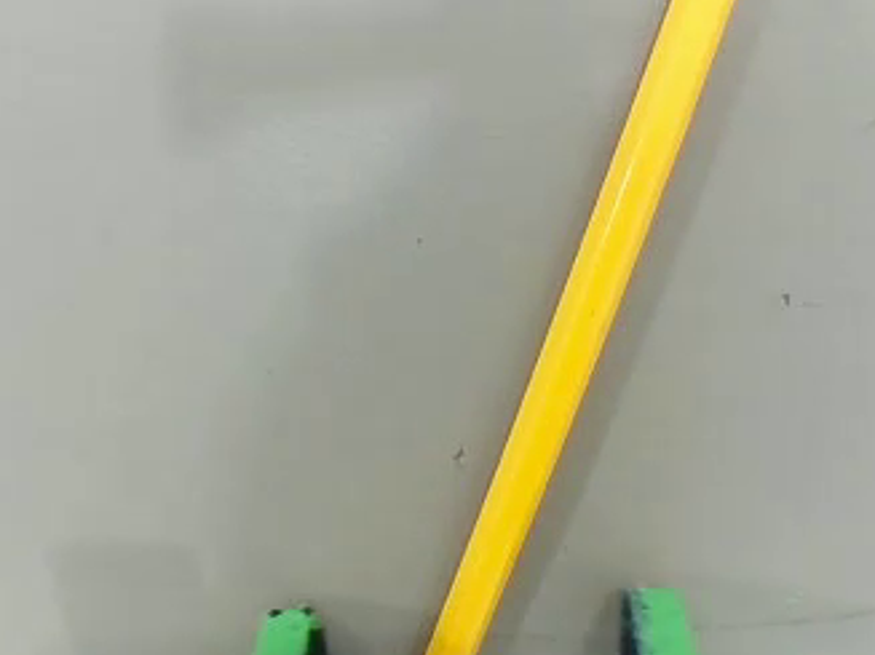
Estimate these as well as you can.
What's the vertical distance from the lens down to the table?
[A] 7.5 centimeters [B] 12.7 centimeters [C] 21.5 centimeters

[B] 12.7 centimeters

